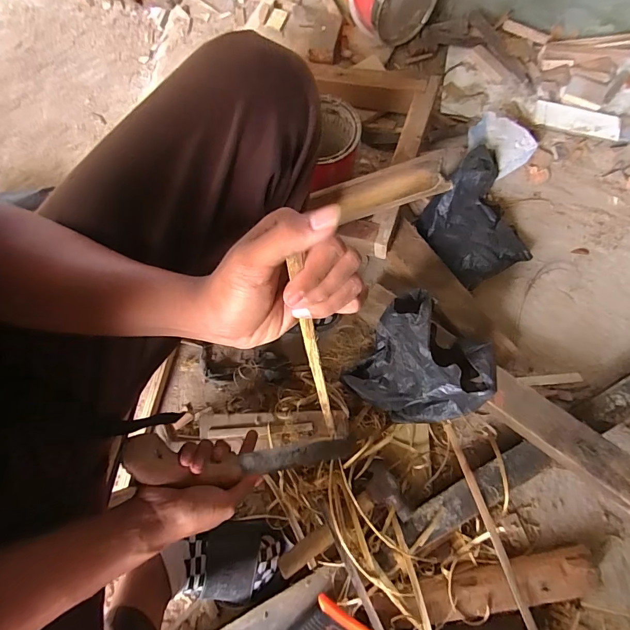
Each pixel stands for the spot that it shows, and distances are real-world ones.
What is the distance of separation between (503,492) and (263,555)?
39.7cm

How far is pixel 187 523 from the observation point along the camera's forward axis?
0.382 m

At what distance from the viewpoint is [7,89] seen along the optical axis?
37.37 inches

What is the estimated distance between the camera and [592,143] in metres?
0.828

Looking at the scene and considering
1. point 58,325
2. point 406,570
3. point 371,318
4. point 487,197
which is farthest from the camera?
point 487,197

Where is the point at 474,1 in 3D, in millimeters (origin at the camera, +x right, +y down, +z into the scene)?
(365, -714, 882)

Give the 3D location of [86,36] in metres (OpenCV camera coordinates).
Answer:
(-0.591, -0.721, 1.000)

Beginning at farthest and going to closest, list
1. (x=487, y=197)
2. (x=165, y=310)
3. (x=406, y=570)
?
(x=487, y=197) → (x=406, y=570) → (x=165, y=310)

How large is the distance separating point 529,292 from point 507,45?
581 millimetres

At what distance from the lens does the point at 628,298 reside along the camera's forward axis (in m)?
0.760

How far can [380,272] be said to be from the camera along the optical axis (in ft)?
2.541

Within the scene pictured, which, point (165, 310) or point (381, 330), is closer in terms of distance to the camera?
point (165, 310)

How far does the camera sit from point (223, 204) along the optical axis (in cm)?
33.1

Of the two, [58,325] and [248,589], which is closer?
[58,325]

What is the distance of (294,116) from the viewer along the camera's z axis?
0.311 metres

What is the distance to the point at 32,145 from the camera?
3.073 feet

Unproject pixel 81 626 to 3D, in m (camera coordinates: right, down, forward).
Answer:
(-0.273, 0.364, 0.452)

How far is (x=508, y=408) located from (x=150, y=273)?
585 millimetres

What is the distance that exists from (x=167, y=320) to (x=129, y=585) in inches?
18.72

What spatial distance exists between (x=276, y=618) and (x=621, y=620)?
0.556 metres

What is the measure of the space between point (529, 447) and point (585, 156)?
2.074 feet

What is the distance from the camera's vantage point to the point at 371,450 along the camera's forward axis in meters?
0.644

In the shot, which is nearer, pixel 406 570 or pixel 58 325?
pixel 58 325
